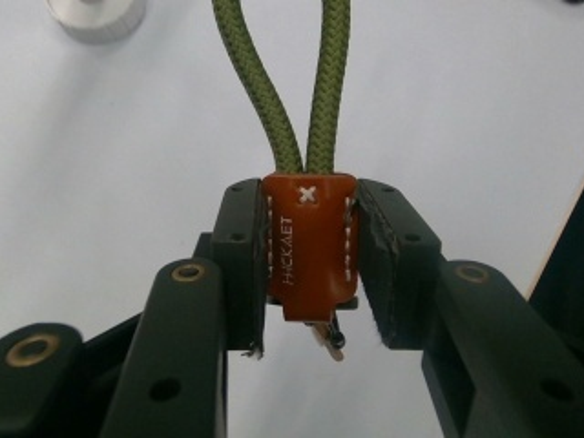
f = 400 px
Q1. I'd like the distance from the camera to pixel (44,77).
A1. Approximately 9.6 inches.

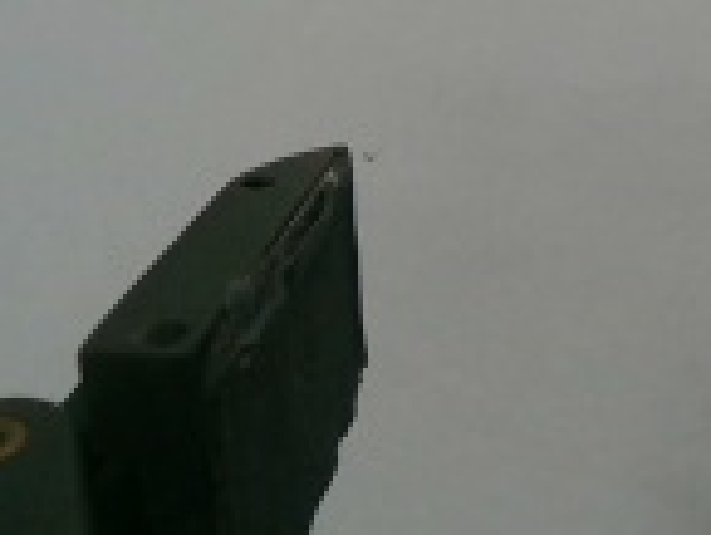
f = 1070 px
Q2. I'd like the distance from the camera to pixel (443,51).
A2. Approximately 7.6 inches.

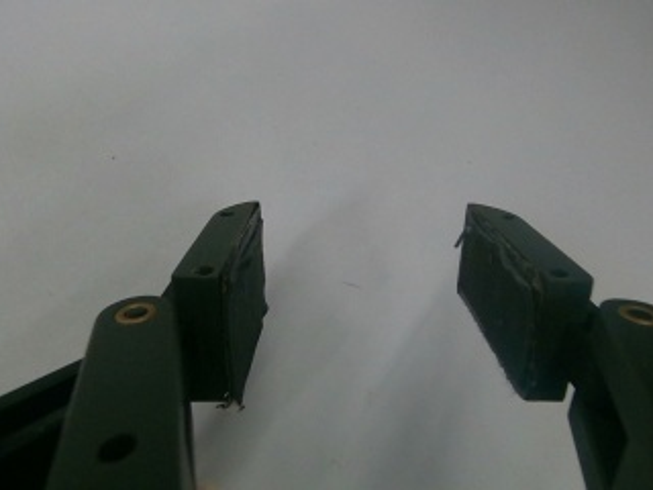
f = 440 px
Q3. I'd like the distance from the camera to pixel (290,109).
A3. Approximately 6.1 inches.

